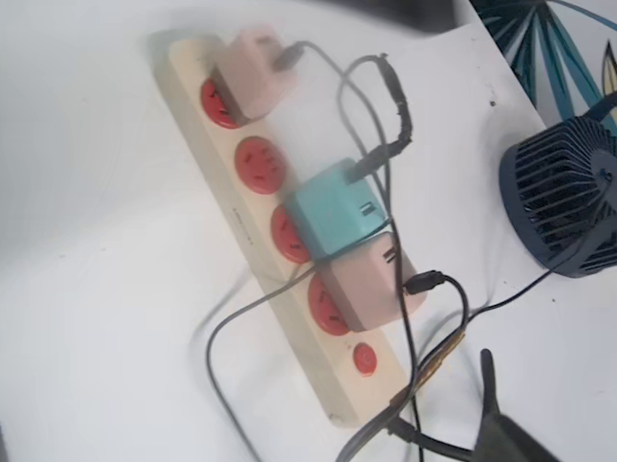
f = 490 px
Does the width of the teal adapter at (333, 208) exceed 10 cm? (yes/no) no
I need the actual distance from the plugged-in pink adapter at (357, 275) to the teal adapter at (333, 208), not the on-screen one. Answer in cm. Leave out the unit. 3.7
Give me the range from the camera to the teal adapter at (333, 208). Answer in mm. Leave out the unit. 272
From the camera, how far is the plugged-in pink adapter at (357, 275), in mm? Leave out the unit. 269
